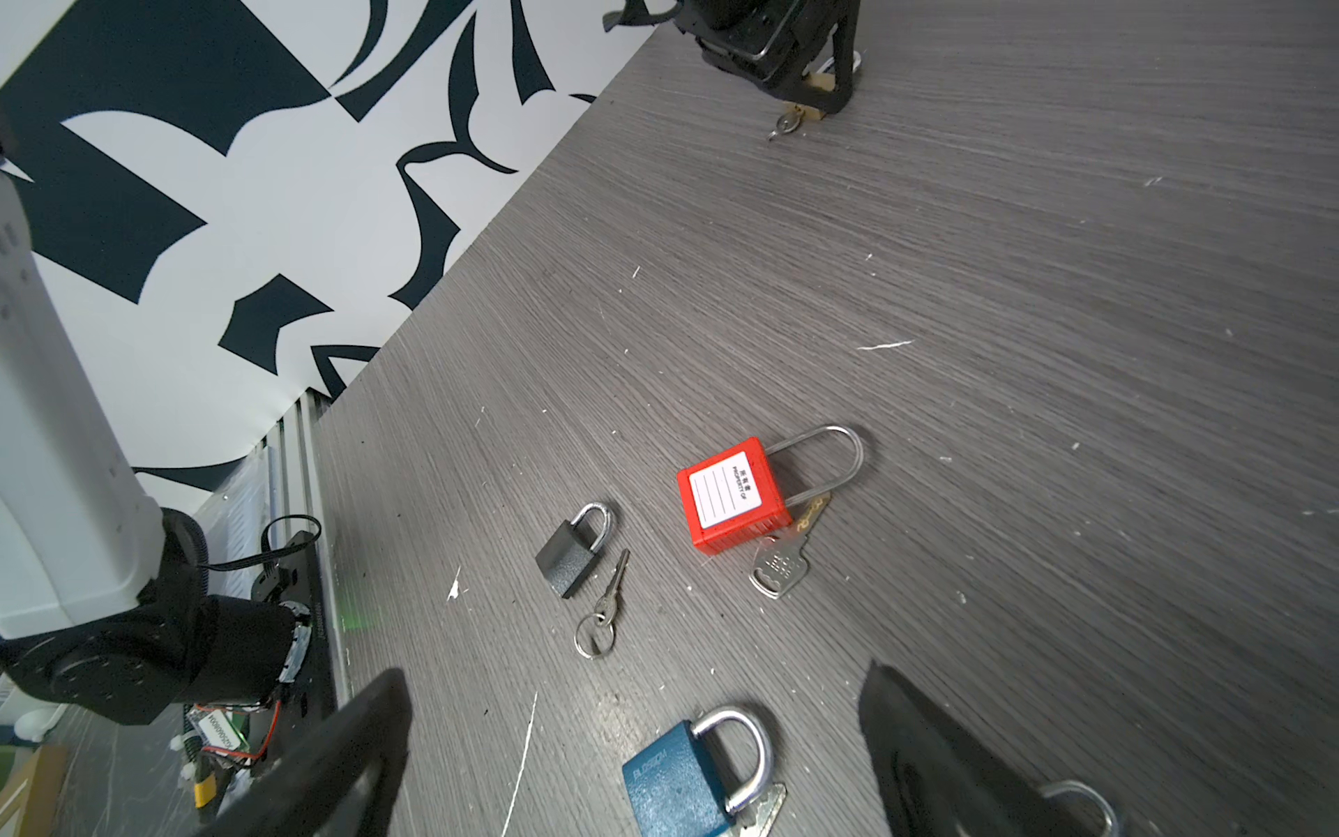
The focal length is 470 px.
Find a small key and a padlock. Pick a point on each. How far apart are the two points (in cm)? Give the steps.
Small key: pixel (778, 562), depth ≈ 21.6 cm
Padlock: pixel (727, 486), depth ≈ 22.5 cm
Difference in the image plane ≈ 3.9 cm
Depth difference = 22.5 - 21.6 = 0.9 cm
Straight-line distance = √(difference in the image plane² + depth difference²) = √(3.9² + 0.9²) = 4.0 cm
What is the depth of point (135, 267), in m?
0.436
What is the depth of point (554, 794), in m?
0.224
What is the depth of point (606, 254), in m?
0.387
